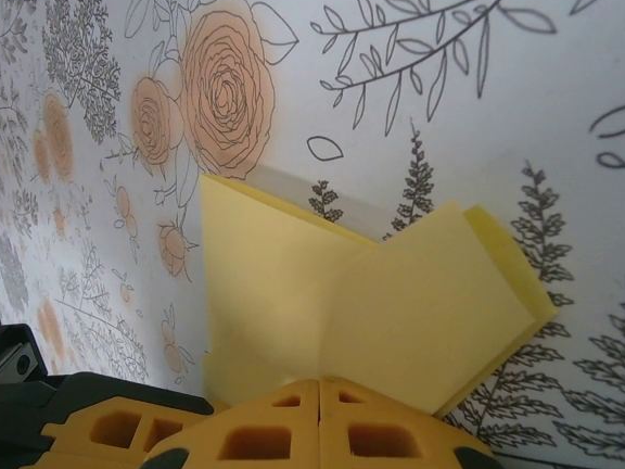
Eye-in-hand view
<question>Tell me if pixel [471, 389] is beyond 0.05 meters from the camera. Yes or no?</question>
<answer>Yes</answer>
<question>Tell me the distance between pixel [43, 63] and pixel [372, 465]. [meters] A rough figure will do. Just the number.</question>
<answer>0.23</answer>
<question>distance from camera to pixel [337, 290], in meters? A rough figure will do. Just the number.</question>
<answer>0.08</answer>
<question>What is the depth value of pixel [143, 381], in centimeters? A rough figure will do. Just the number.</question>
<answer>19</answer>
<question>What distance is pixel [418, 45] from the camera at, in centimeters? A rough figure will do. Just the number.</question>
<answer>6</answer>
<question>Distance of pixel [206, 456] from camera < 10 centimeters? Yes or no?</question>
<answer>Yes</answer>
